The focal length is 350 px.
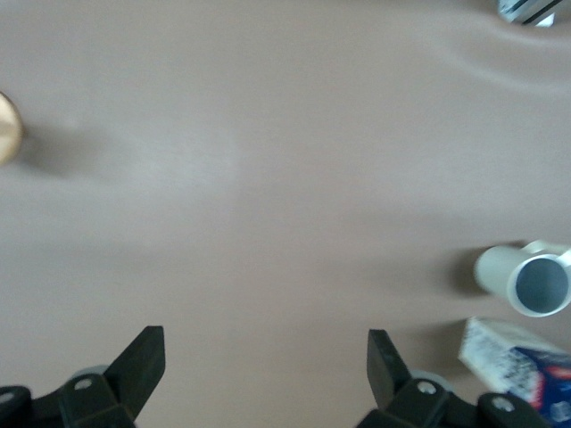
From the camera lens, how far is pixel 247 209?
1.806 feet

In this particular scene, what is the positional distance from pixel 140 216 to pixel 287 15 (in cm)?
38.8

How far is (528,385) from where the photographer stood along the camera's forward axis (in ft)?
1.36

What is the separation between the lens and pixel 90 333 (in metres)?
0.58

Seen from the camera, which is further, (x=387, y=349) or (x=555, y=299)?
(x=555, y=299)

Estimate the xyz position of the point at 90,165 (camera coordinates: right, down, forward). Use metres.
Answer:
(-0.317, -0.084, 0.550)

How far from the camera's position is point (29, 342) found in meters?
0.58

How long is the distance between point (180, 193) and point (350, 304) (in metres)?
0.33

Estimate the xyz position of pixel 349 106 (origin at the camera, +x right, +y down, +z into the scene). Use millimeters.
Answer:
(94, -171, 532)

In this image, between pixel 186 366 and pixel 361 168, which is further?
pixel 186 366

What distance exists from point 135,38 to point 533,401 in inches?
28.81

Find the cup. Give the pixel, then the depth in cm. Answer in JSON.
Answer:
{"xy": [535, 283], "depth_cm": 50.5}

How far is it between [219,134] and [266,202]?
0.13m

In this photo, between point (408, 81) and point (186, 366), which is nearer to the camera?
point (408, 81)

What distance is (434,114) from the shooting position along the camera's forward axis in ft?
1.74

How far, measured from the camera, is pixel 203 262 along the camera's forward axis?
56.0cm

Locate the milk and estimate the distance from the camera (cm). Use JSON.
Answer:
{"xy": [523, 361], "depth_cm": 43.1}

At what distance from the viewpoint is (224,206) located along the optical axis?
55.1 cm

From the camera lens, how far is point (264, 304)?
56.4 cm
